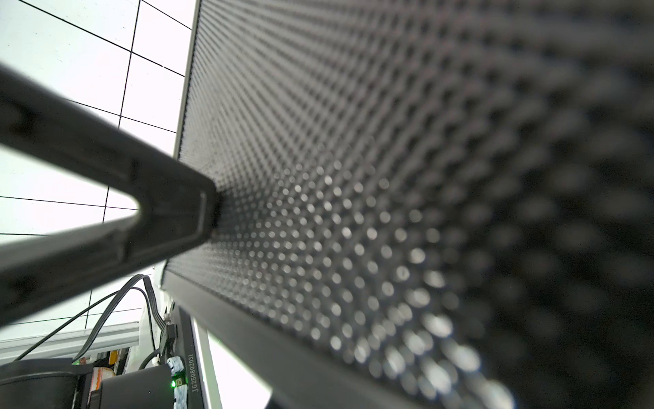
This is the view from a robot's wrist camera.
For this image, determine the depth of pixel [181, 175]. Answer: 5.0 cm from the camera.
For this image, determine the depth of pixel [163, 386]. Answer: 6.9 cm from the camera.
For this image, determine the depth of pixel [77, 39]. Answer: 34.3 cm from the camera.
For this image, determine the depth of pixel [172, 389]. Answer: 8.0 cm from the camera.
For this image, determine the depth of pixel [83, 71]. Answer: 35.9 cm from the camera.
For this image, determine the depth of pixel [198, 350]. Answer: 8.9 cm from the camera.
